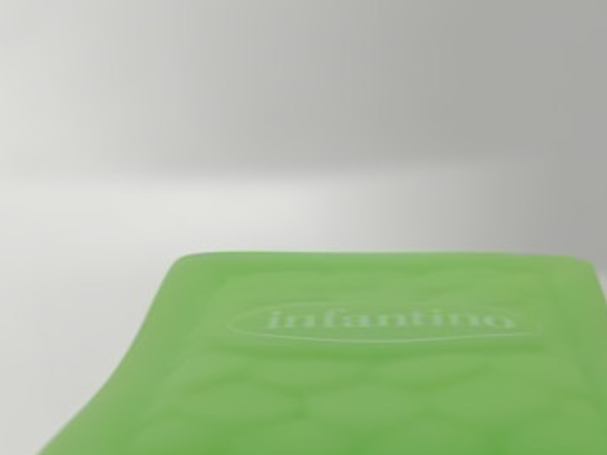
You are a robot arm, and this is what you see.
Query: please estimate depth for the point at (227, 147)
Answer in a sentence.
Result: I'd estimate 20.5 cm.
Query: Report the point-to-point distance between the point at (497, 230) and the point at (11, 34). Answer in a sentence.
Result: It comes to 12.0 cm.
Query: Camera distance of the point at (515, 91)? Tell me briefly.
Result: Around 19.4 cm.
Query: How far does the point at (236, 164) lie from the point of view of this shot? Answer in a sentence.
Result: It's roughly 20.6 cm from the lens.
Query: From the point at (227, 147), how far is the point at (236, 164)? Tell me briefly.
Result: About 0.4 cm, straight-line.
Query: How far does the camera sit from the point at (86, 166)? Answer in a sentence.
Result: I'd estimate 21.0 cm.
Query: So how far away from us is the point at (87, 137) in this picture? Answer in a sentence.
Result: It's roughly 20.8 cm from the lens.
